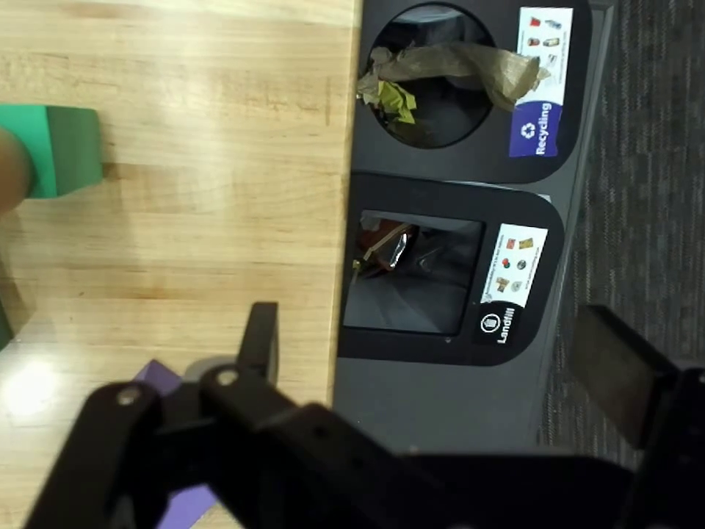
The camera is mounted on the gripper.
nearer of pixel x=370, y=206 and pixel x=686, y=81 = pixel x=370, y=206
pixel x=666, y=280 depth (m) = 1.62
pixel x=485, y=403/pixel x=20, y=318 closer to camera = pixel x=20, y=318
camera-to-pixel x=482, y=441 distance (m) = 1.57
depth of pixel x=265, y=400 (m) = 0.11
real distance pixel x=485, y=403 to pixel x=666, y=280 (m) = 0.65
